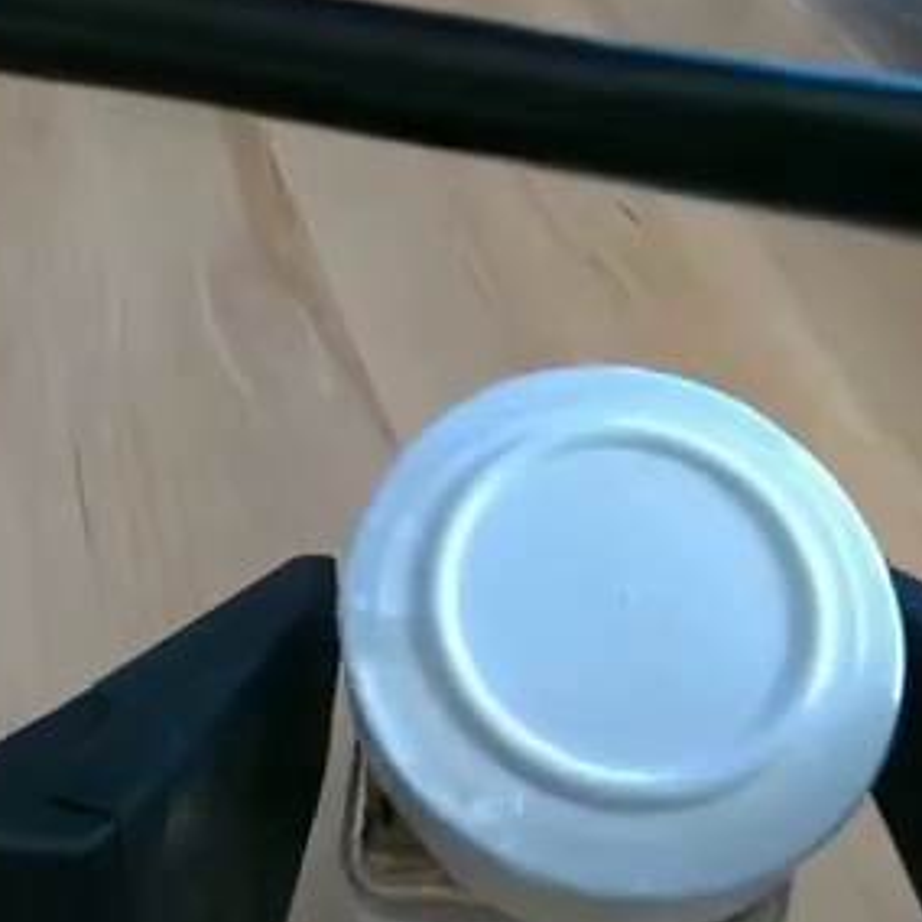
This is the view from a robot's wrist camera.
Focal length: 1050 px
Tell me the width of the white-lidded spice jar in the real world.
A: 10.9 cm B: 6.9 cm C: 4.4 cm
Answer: C
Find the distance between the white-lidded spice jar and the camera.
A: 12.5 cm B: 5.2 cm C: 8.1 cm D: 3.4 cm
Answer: C
